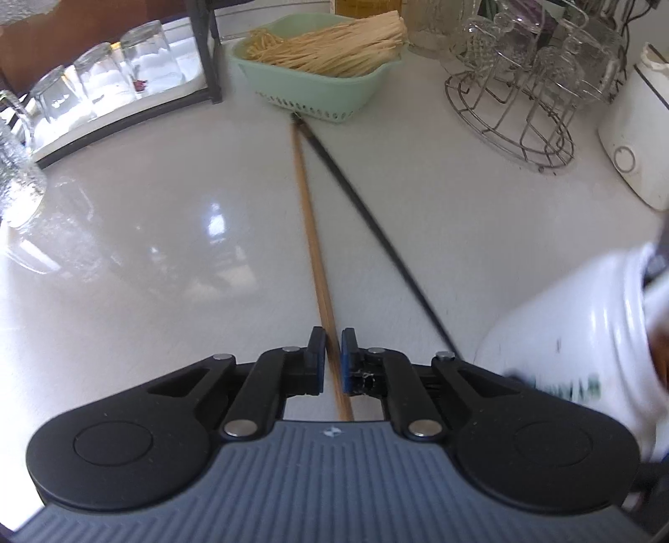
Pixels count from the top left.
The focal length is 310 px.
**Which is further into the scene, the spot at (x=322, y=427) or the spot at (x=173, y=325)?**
spot at (x=173, y=325)

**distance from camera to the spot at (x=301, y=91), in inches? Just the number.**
8.7

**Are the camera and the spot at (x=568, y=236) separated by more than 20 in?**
No

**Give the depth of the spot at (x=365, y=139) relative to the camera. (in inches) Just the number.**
10.1

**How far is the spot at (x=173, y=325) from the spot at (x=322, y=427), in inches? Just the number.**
6.2

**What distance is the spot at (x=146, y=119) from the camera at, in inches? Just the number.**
10.4

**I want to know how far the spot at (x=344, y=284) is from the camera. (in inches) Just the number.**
7.9

